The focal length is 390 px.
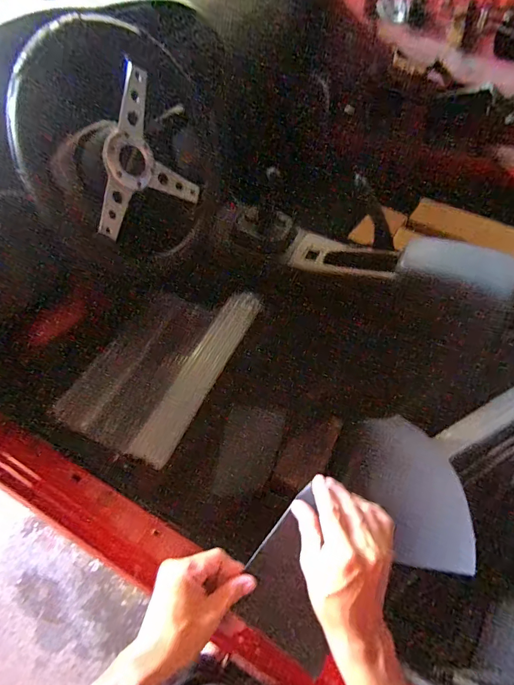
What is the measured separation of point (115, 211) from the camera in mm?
604

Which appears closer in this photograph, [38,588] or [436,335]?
[436,335]

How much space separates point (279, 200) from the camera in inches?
41.76

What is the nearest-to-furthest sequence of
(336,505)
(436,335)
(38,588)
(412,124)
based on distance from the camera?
(336,505)
(436,335)
(38,588)
(412,124)

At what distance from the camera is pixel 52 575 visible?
1.30 metres

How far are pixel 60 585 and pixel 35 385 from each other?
81.8 centimetres

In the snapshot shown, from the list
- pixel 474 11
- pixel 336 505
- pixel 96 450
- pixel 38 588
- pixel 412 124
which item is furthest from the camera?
pixel 412 124

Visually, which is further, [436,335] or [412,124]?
[412,124]

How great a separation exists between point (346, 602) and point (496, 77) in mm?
1545

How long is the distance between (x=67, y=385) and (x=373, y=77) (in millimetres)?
1379

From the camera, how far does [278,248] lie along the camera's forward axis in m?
1.06

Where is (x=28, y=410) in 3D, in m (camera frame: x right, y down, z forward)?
(-0.511, 0.152, 0.877)

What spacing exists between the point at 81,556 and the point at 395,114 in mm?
1876

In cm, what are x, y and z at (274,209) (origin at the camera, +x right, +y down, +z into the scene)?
(4.7, -36.0, 106.1)

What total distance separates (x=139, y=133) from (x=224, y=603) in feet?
2.11

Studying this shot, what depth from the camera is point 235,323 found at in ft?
3.42

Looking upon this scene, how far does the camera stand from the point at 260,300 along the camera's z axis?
1.04 meters

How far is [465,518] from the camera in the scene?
651 millimetres

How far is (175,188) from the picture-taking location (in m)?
0.70

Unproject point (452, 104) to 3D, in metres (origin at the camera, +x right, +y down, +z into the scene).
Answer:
(0.659, -0.803, 1.334)

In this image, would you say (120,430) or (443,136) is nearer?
(120,430)

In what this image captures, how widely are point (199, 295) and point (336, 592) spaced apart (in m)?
0.83

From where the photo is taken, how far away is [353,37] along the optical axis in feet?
4.25
